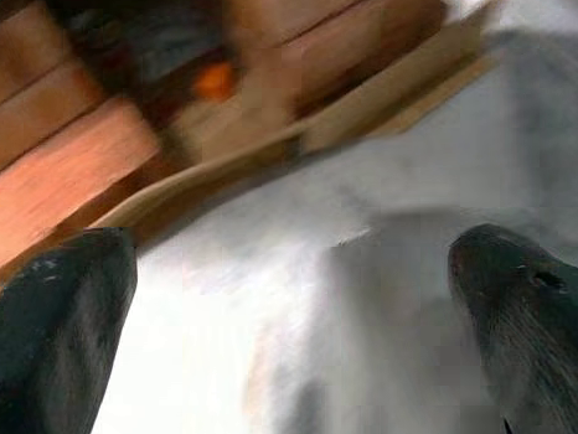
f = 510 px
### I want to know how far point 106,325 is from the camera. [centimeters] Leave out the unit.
8.0

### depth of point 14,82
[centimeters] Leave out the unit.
43.9

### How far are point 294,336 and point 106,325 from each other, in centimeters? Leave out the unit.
42.1

